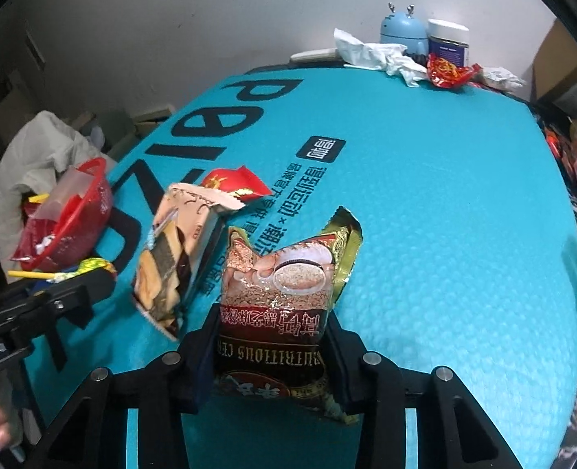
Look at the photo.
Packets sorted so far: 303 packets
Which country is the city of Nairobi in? Nairobi is in Kenya.
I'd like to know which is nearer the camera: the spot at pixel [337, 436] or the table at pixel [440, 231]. The closer one is the spot at pixel [337, 436].
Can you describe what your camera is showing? A black gripper is at a brown foil snack packet on a teal surface with black lettering, with another packet beside it and assorted clutter around the edges.
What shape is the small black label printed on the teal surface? It is a rectangle.
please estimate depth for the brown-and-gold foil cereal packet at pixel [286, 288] The brown-and-gold foil cereal packet at pixel [286, 288] sits about 0.086 metres away.
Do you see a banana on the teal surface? No, there isn't one.
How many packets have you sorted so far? I have sorted 303 packets so far.
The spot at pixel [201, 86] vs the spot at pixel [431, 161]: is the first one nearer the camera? no
